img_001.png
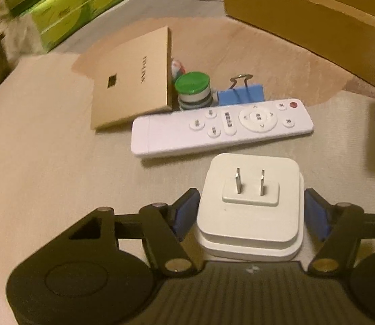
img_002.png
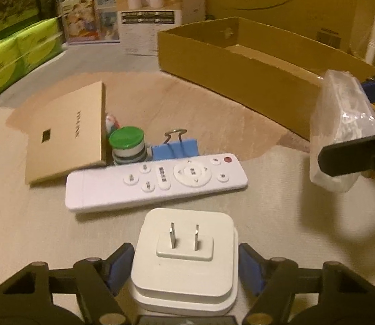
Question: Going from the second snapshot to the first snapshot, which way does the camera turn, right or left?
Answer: Left

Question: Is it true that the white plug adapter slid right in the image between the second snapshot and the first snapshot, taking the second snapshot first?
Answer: Yes

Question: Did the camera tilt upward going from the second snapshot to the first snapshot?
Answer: No

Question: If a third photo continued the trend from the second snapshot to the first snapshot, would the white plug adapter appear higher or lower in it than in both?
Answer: Higher

